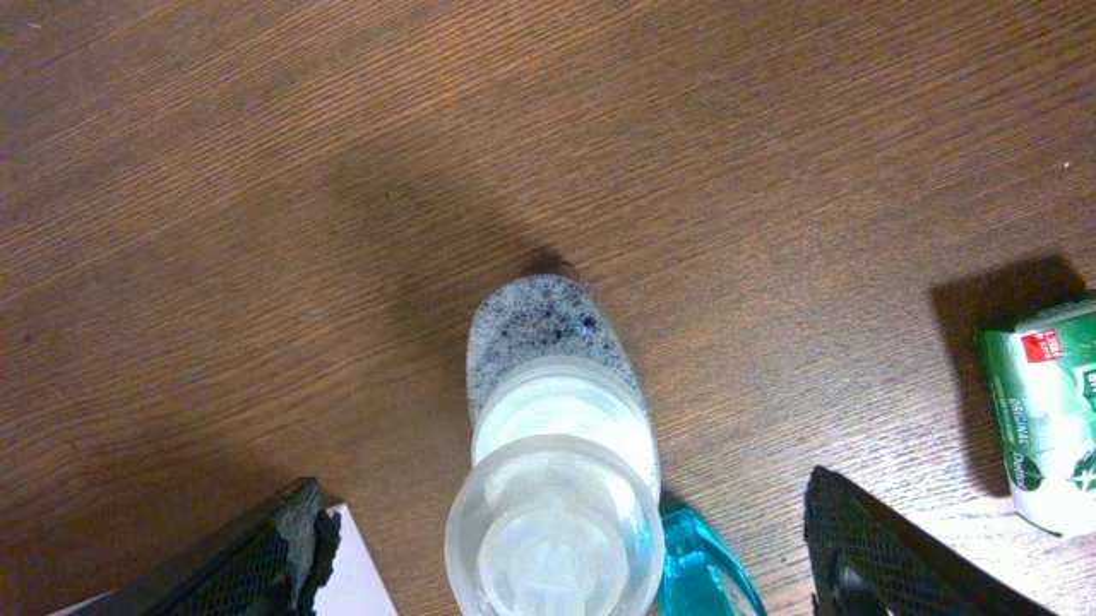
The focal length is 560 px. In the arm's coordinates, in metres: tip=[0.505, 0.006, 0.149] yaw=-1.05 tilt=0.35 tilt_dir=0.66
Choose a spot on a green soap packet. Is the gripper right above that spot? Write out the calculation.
Green soap packet: at (1036, 351)
Spot straight below the gripper: (541, 509)
Error right in the image ≈ 0.183 m
Error up in the image ≈ 0.009 m
Image right, in the arm's axes = (cos(yaw), sin(yaw)) = (cos(-1.05), sin(-1.05)) = (0.498, -0.867)
Image up, in the arm's axes = (-sin(yaw), cos(yaw)) = (0.867, 0.498)
Move = error right · image right + error up · image up = 0.183 · (0.498, -0.867) + 0.009 · (0.867, 0.498) = (0.099, -0.154) m
New position = tip + move = (0.505, 0.006) + (0.099, -0.154) = (0.604, -0.148) m
Distance to move = √(0.099² + (-0.154)²) = 0.183 m
Lined up (within 0.02 m)? 0.183 ≥ 0.02, so no
